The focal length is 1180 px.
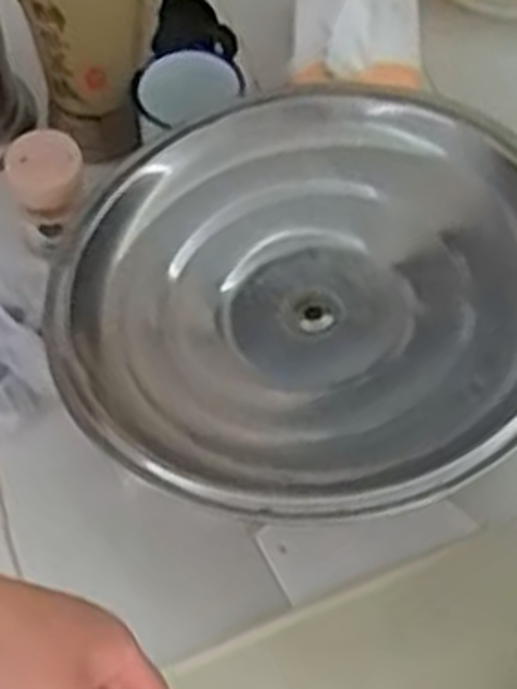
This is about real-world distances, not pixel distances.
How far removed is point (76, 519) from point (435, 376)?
23.1cm

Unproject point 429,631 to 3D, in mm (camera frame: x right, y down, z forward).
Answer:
(99, 166, 679)

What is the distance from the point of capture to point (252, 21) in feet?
3.039

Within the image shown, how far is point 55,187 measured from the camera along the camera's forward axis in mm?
756

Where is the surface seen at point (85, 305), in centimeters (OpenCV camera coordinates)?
(-10.2, -2.3, 69.5)

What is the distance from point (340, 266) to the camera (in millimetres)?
746

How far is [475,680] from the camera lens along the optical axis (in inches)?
25.71

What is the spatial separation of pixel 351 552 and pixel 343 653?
6.4 centimetres

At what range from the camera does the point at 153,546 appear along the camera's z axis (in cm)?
70.8

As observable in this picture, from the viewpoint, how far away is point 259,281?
0.739 metres

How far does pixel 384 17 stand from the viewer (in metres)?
0.854

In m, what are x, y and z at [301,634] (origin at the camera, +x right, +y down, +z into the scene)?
(0.025, 0.170, 0.681)

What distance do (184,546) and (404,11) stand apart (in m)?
0.413

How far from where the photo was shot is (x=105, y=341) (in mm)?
669

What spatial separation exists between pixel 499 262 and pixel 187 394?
181 millimetres

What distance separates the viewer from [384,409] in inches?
27.16

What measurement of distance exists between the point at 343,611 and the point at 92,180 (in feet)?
1.035

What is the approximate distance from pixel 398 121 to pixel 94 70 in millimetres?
197
